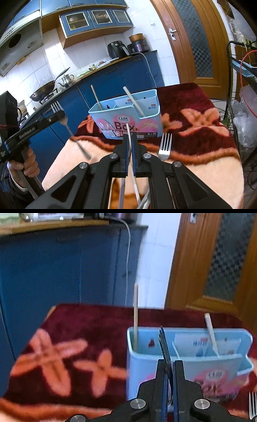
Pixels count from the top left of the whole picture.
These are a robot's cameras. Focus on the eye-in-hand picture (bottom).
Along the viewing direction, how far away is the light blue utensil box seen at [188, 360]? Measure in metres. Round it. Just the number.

0.21

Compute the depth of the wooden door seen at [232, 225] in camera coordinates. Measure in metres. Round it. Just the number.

1.13

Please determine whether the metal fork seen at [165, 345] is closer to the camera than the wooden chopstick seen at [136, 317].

yes

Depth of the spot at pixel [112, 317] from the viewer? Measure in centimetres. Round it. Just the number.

49

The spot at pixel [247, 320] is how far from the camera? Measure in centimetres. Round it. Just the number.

138

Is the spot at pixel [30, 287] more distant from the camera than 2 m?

no

